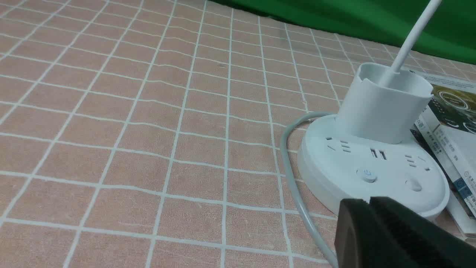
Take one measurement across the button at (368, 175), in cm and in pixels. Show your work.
Actual size: about 1.6 cm
Edges: (357, 170), (375, 179)
Apparent size = sqrt((375 - 357)^2 + (179 - 170)^2) = 20 px
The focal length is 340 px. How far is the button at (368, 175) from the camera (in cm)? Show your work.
Distance = focal length * actual size / apparent size = 340 * 1.6 / 20 = 27.2 cm
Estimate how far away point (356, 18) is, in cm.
61.6
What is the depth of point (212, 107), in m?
0.373
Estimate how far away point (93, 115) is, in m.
0.324
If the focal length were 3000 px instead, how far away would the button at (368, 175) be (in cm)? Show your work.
Distance = focal length * actual size / apparent size = 3000 * 1.6 / 20 = 240.0 cm
